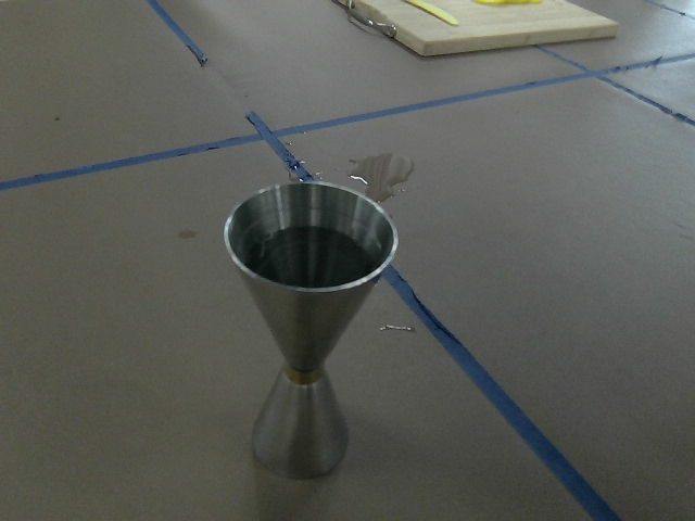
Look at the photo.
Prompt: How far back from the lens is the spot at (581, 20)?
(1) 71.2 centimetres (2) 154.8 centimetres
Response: 1

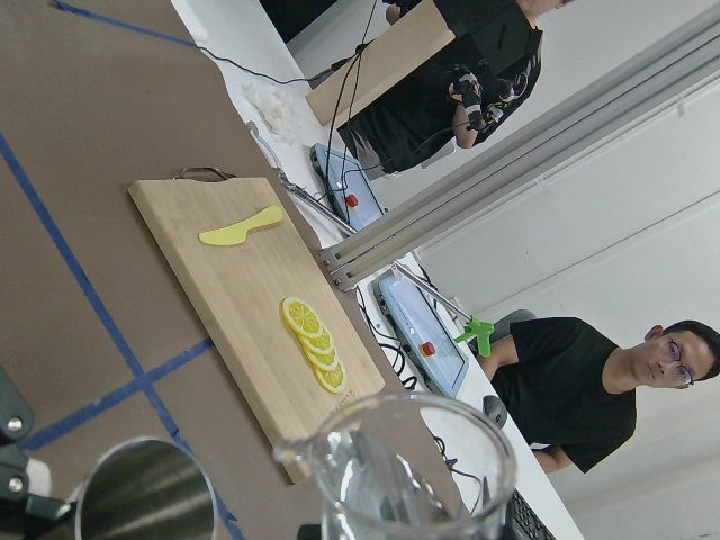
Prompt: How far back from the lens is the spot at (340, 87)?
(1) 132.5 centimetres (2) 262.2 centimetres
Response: 1

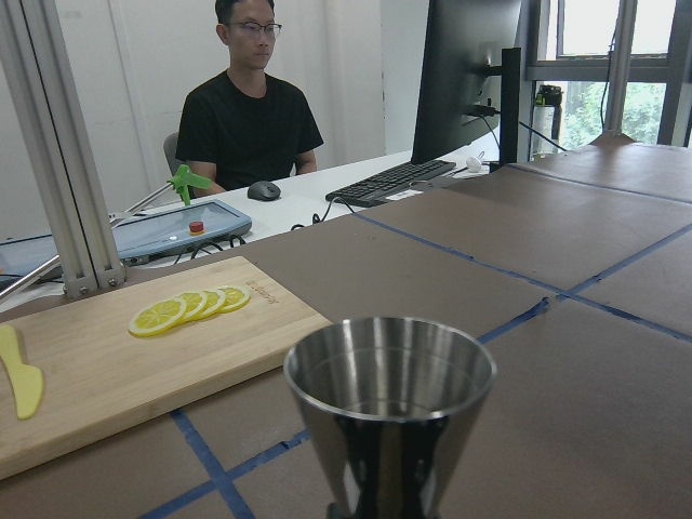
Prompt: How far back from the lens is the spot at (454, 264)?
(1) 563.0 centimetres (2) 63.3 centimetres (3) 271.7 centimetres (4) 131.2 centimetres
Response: 2

